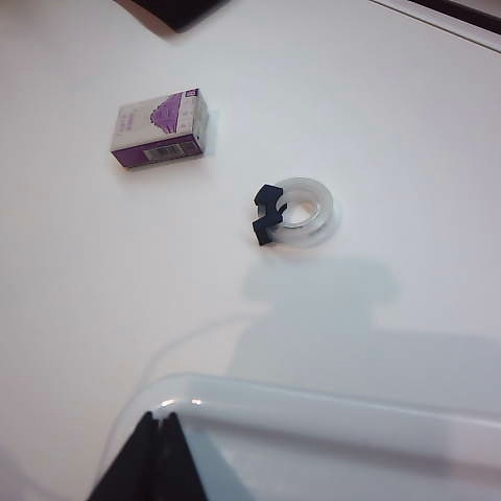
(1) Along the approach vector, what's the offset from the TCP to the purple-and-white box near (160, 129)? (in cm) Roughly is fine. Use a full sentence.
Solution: In the gripper's forward direction, the gap from the tips to the purple-and-white box measures 31 centimeters.
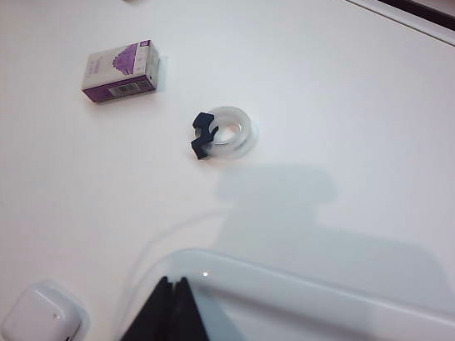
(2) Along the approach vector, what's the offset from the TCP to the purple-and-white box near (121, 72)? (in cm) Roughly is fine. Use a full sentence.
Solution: In the gripper's forward direction, the gap from the tips to the purple-and-white box measures 31 centimeters.
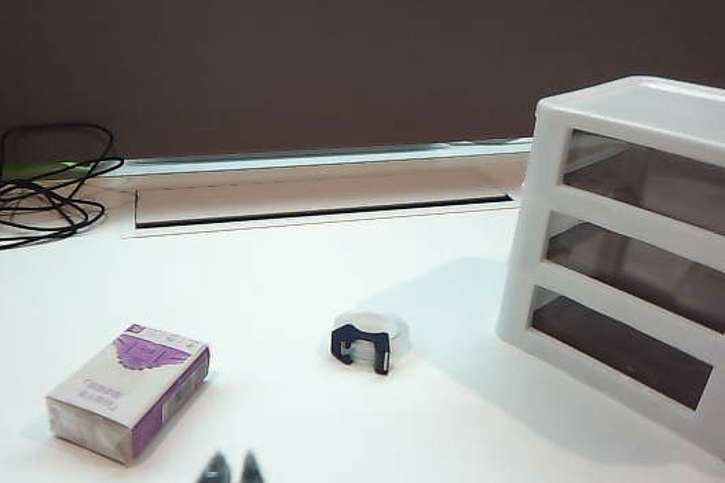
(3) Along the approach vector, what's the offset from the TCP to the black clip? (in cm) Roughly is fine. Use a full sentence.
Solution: In the gripper's forward direction, the gap from the tips to the black clip measures 25 centimeters.
